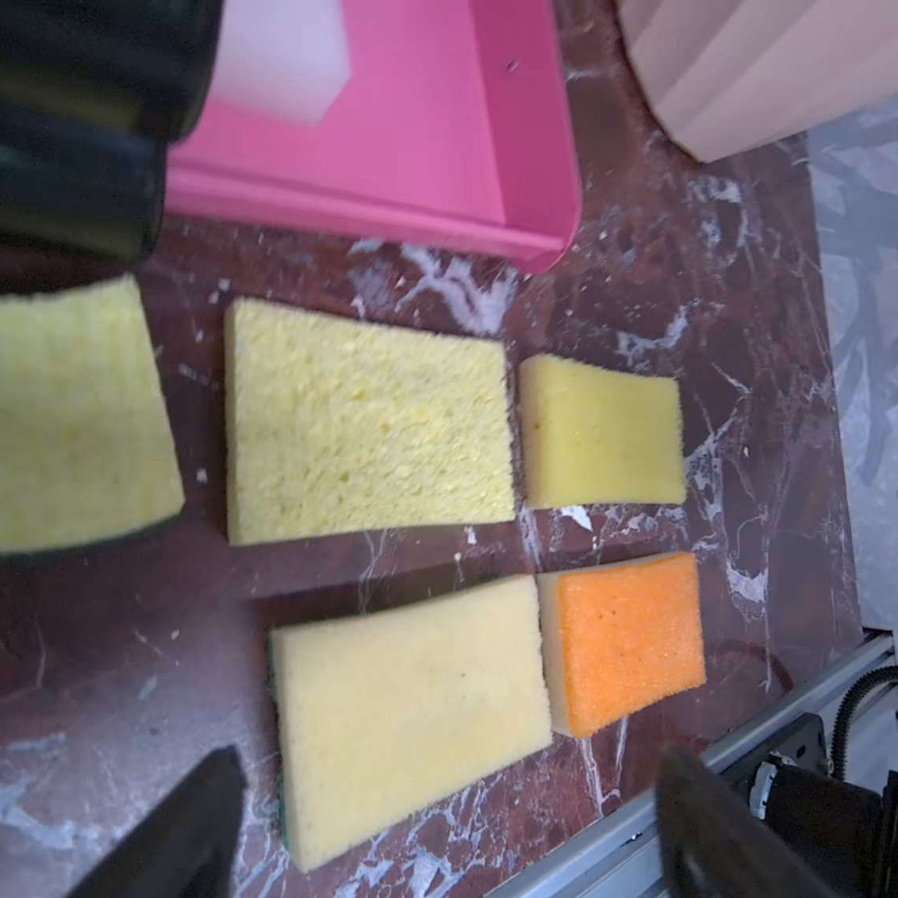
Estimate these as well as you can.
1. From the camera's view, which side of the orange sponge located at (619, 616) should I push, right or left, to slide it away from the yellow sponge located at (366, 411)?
left
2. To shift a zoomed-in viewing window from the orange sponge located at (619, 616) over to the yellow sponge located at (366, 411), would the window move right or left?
left
